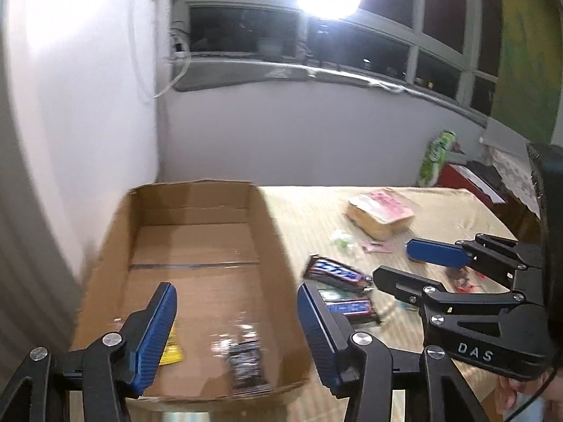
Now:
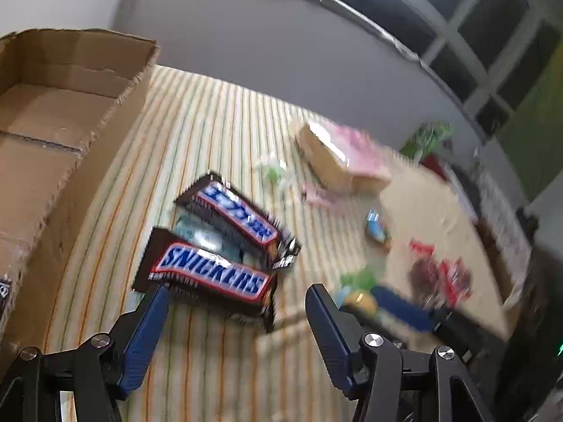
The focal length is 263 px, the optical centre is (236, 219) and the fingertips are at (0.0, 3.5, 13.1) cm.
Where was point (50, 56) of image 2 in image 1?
[167, 203]
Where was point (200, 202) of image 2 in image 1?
[316, 272]
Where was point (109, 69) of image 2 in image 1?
[222, 205]
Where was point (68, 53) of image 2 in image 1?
[183, 199]
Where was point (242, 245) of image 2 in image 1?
[345, 288]
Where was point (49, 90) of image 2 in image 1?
[176, 227]
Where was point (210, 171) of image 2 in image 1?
[312, 254]
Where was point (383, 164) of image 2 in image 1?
[406, 207]
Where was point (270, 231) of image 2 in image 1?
[357, 275]
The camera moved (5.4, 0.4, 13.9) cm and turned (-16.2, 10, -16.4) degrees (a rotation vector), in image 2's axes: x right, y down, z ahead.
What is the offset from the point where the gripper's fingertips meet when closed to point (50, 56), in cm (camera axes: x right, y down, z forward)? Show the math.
In image 1: (167, 203)
Lens distortion: too large to triangulate
Estimated depth: about 16.5 cm
Right of the camera: about -17.6 cm
Down from the camera: about -15.4 cm
Offset = (right, down, depth) - fingertips = (-17.6, -15.4, 16.5) - (0.0, 3.5, 13.1) = (-17.6, -18.9, 3.4) cm
Is that point where the fingertips would close? no
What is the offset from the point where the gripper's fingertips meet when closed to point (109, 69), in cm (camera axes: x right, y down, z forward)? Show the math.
In image 1: (222, 205)
Lens distortion: too large to triangulate
Estimated depth: about 18.5 cm
Right of the camera: about -11.3 cm
Down from the camera: about -13.3 cm
Offset = (right, down, depth) - fingertips = (-11.3, -13.3, 18.5) - (0.0, 3.5, 13.1) = (-11.3, -16.8, 5.4) cm
Is that point where the fingertips would close? no
